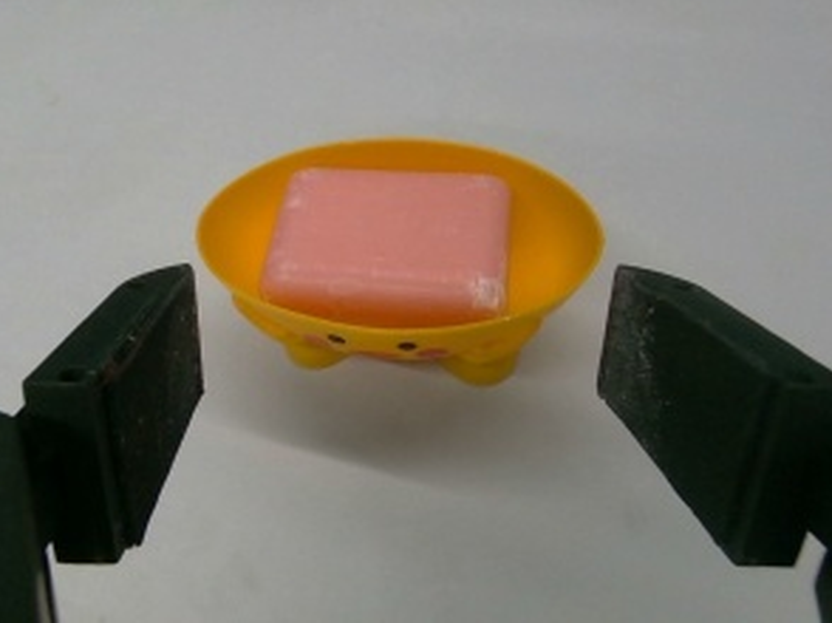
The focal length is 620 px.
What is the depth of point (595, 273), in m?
0.236
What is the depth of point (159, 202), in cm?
29.3
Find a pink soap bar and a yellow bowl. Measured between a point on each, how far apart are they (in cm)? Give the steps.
Pink soap bar: at (389, 239), depth ≈ 18.9 cm
Yellow bowl: at (556, 236), depth ≈ 19.6 cm
Difference across the image ≈ 5.4 cm
Depth difference = 19.6 - 18.9 = 0.7 cm
Distance = √(difference across the image² + depth difference²) = √(5.4² + 0.7²) = 5.4 cm
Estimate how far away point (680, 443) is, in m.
0.081
